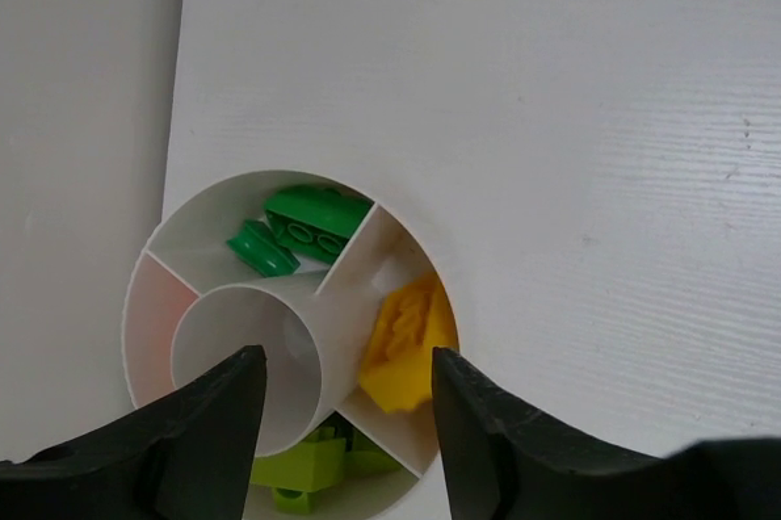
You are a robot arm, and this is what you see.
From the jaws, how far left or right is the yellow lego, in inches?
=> right by 1.0
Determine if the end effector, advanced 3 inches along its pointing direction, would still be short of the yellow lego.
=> no
